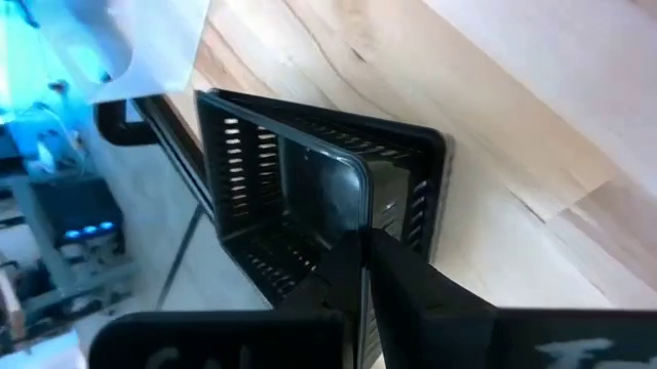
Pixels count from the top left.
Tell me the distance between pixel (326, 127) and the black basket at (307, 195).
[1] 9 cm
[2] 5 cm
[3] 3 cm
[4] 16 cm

1

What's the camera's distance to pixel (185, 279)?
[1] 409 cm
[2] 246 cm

2

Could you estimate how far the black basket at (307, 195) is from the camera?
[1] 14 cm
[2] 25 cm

2

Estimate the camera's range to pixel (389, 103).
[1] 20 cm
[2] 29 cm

1

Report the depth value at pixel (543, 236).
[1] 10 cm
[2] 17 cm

2

